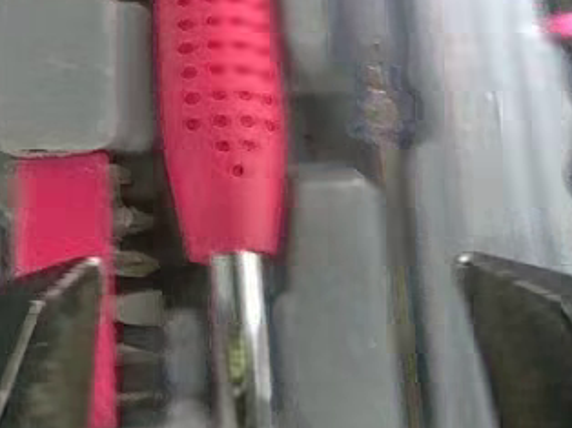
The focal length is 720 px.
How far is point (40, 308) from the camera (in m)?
0.08
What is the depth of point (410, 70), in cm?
13.0
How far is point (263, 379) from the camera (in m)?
0.12
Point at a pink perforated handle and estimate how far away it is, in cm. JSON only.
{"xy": [221, 99], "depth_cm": 12.4}
